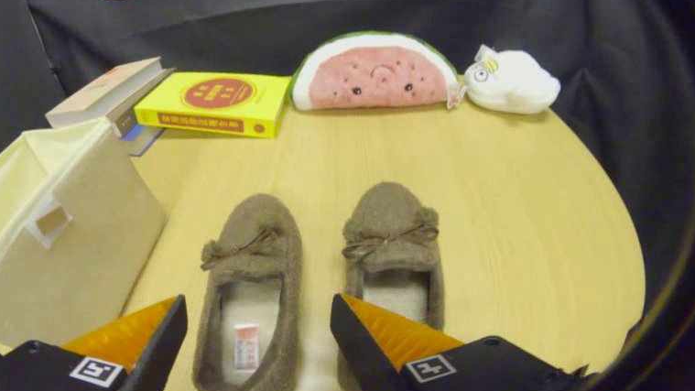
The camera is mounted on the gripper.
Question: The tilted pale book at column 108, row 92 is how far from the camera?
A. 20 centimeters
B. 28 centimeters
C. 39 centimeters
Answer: C

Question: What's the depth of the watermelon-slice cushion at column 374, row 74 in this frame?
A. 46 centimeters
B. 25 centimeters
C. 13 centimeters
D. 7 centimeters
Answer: A

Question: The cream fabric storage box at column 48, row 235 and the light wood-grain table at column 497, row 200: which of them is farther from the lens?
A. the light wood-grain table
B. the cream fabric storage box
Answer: A

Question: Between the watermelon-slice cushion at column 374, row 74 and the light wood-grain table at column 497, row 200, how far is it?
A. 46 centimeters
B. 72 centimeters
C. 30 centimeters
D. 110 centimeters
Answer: C

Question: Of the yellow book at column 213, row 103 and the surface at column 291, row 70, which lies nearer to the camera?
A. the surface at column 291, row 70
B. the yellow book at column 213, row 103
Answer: B

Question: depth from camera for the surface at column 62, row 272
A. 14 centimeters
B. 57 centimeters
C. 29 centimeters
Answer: A

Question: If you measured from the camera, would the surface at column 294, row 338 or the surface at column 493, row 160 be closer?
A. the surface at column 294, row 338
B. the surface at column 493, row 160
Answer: A

